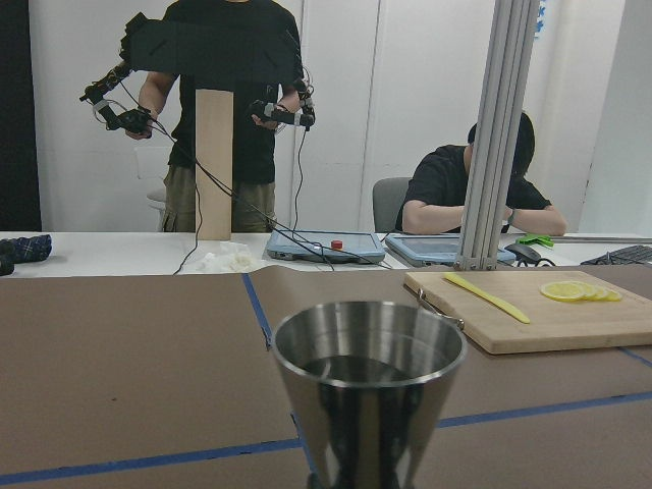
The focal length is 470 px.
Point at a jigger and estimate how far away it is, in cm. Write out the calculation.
Position in the image: (367, 391)
Opposite edges: (288, 394), (448, 394)
Apparent span = 448 − 288 = 160 px
Real span ≈ 6.6 cm
Depth = focal length × real span / apparent span = 470 × 6.6 / 160 = 19.4 cm
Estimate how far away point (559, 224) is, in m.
1.644
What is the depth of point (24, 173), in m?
2.124
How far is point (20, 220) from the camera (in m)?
2.155
